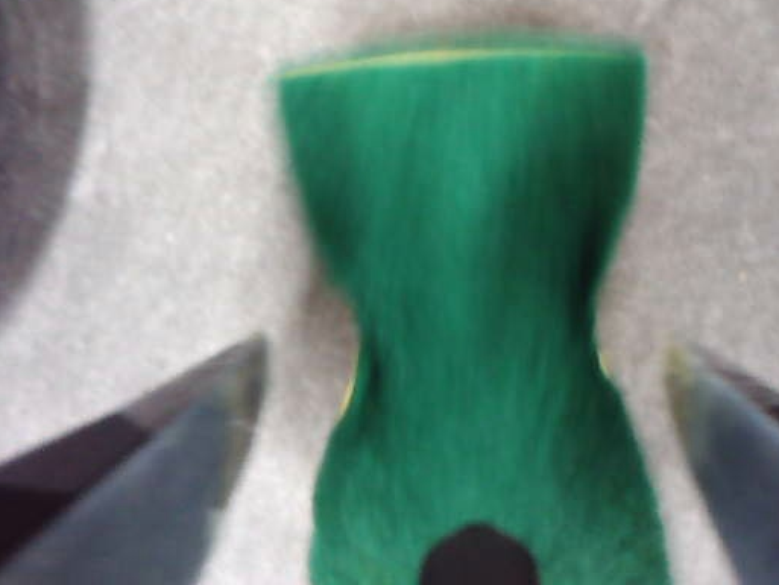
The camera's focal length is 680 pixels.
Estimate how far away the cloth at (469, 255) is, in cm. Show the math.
Actual size ~ 8.2 cm
Opposite edges: (459, 47), (484, 522)
Size in the image = sqrt((484 - 459)**2 + (522 - 47)**2) = 476 px
Distance = focal length * actual size / size in the image = 680 * 8.2 / 476 = 11.7 cm
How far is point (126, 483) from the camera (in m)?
0.085
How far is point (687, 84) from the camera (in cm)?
15.1
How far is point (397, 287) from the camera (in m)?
0.120
